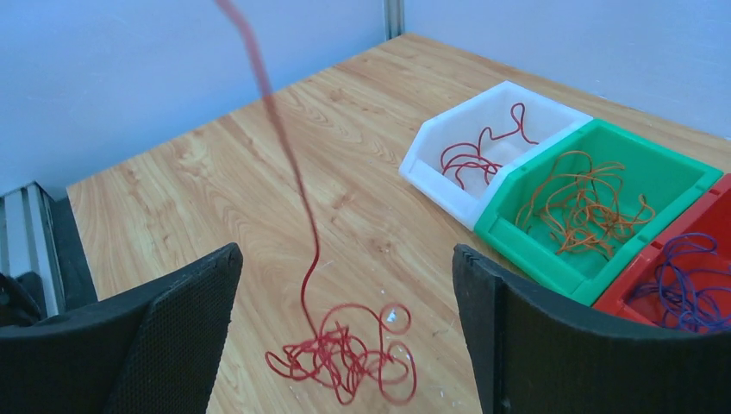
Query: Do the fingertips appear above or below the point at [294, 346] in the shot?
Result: Above
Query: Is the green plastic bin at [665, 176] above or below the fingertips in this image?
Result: Above
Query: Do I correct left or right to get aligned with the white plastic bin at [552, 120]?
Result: Right
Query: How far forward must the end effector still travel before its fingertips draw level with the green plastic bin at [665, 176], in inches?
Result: 6.6 inches
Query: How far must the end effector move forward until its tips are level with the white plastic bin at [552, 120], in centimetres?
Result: 27.3 centimetres
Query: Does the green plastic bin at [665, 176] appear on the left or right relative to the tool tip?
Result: Right
